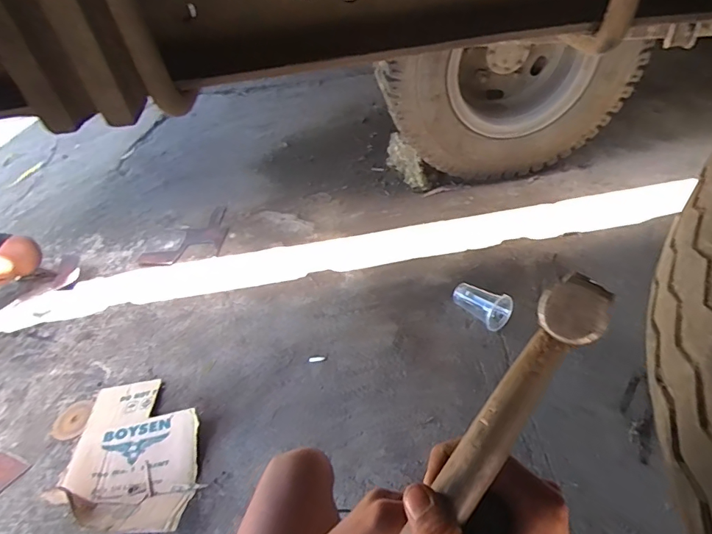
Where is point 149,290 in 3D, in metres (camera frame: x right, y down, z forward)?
(-0.580, 0.065, 1.292)

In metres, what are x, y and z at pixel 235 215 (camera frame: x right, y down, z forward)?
(-0.399, -0.174, 1.523)

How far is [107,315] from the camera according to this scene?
1222 millimetres

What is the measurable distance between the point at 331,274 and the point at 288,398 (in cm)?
41.3

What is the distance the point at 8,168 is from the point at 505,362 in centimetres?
227.2

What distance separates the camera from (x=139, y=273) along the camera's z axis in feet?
4.385

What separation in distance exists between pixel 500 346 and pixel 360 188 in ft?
2.558

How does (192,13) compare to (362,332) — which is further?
(362,332)

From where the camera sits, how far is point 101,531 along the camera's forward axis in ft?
2.561

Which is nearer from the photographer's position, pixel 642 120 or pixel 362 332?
pixel 362 332

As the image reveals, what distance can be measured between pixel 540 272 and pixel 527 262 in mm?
48

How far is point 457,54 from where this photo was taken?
1261mm

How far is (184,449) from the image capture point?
0.906 meters

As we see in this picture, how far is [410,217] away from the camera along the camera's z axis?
4.828 ft

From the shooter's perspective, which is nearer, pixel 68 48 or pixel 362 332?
pixel 68 48

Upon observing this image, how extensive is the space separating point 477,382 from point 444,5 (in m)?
0.836

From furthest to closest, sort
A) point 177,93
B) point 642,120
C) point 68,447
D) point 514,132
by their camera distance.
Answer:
point 642,120
point 514,132
point 68,447
point 177,93

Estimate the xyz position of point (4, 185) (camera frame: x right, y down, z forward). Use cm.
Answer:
(-148.0, -34.4, 194.7)

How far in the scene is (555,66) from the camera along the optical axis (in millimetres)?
1469

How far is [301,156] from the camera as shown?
1.804 metres

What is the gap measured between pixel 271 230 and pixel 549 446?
996 mm

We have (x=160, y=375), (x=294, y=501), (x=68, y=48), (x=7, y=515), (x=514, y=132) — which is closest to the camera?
(x=68, y=48)

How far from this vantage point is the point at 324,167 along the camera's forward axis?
1730 millimetres
